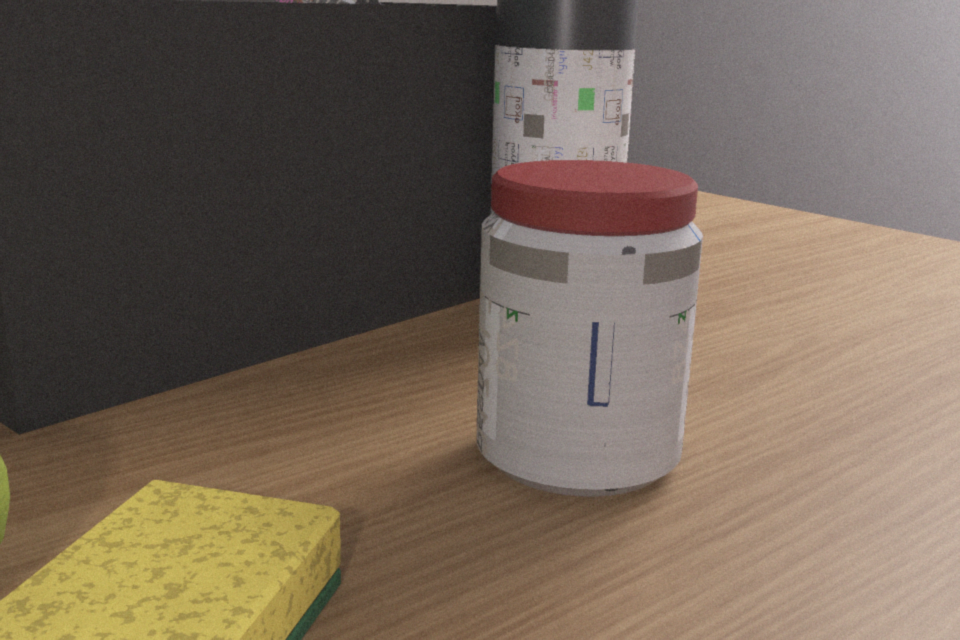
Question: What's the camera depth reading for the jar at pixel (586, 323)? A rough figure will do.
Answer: I'd estimate 0.34 m.

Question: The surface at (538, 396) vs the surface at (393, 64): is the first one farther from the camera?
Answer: No

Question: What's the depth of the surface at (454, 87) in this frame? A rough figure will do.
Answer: Around 0.55 m.

